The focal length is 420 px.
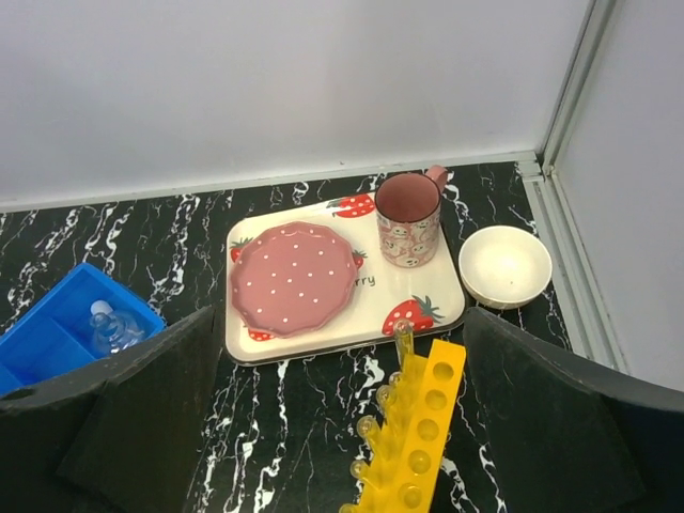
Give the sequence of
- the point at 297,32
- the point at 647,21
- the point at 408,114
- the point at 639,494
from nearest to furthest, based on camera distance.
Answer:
the point at 639,494, the point at 647,21, the point at 297,32, the point at 408,114

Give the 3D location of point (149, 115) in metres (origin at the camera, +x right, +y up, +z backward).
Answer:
(-0.320, 0.235, -0.674)

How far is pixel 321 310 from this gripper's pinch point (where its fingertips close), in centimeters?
45.8

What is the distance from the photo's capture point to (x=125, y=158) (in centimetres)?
75.1

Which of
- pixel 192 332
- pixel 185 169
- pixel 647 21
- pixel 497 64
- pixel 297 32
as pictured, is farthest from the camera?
pixel 185 169

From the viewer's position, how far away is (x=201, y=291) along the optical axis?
0.67 meters

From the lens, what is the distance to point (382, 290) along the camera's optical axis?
2.024ft

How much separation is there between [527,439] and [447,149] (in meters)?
0.70

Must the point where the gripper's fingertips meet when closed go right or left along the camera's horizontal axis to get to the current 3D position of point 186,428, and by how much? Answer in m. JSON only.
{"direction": "left", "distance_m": 0.042}

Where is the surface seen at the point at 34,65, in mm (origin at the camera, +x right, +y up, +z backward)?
(-451, 283, -599)

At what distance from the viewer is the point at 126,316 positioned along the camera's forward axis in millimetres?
580

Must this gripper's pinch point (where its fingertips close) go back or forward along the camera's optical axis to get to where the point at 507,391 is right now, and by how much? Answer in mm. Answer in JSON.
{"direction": "back", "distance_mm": 42}

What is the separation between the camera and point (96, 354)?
62.3 centimetres

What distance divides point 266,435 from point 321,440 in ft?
0.24

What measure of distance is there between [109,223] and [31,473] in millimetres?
824

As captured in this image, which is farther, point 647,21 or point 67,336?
point 67,336

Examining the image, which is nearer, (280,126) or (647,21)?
(647,21)

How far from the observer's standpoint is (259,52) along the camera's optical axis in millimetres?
587

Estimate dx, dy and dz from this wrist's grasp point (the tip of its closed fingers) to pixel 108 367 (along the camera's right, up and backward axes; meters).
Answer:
(-0.050, -0.004, 0.058)

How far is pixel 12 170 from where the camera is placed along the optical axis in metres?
0.78

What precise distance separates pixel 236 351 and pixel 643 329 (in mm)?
519

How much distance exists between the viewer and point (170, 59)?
59.4 cm

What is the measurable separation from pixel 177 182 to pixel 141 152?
0.08 m

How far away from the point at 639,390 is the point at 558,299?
0.56m

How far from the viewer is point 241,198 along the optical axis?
76.2 centimetres

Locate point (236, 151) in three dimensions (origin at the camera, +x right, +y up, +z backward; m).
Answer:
(-0.193, 0.194, -0.737)
